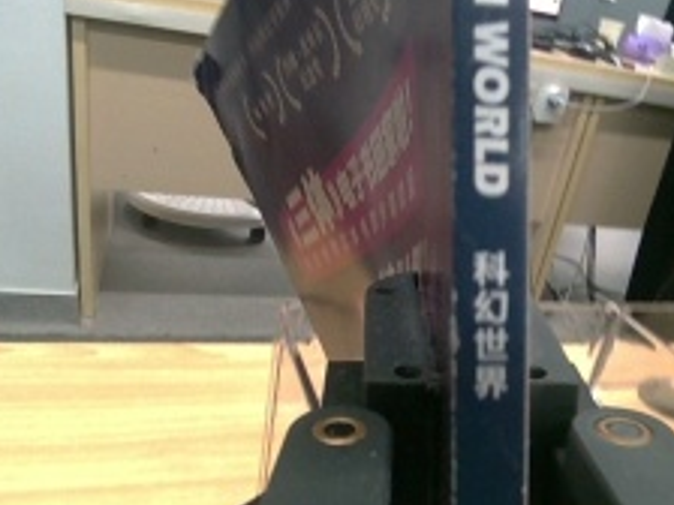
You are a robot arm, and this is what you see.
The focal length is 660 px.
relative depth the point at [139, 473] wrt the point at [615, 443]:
0.28 m
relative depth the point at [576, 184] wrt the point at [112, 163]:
0.27 m
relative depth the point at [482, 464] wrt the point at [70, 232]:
-1.40 m
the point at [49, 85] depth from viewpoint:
1.33 m
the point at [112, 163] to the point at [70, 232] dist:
0.18 m
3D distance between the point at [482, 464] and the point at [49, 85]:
1.43 m
